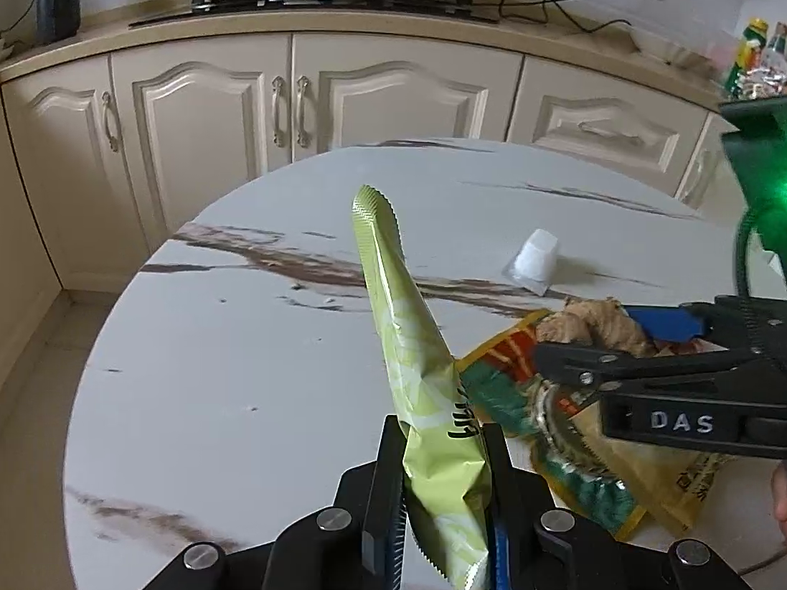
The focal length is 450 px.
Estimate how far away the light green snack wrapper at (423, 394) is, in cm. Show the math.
Actual size ~ 1.5 cm
Edge pixels: (394, 400), (462, 388)
Apparent size = sqrt((462 - 394)**2 + (400 - 388)**2) = 69 px
Distance from the camera = focal length * actual size / apparent size = 450 * 1.5 / 69 = 9.8 cm
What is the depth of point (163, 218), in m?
0.88
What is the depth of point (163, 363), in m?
0.22
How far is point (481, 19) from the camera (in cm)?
74.3
